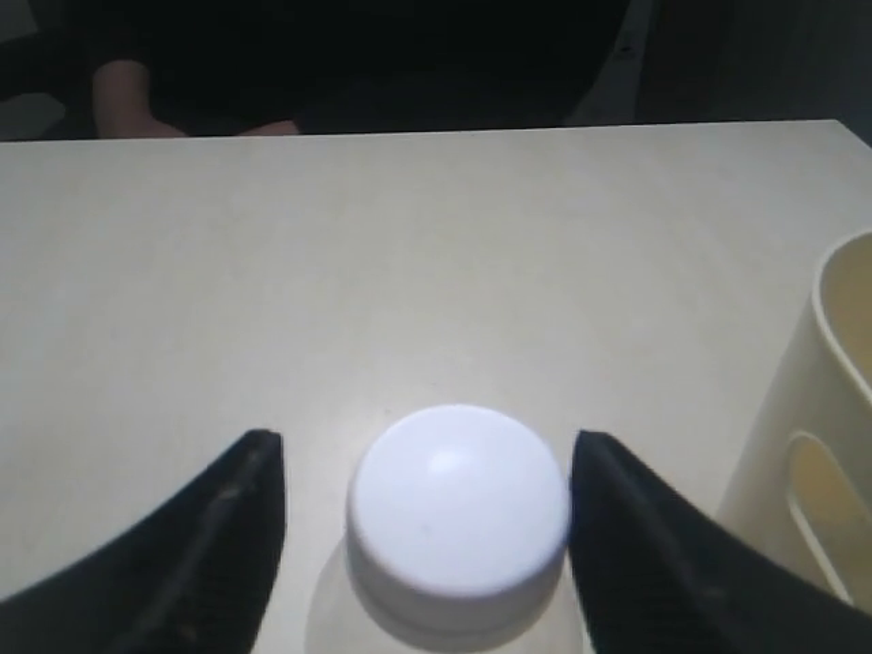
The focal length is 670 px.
[request] Quick one: fingertip distance to the white cap? No need to be exact. Spell it out.
[reply] nine millimetres
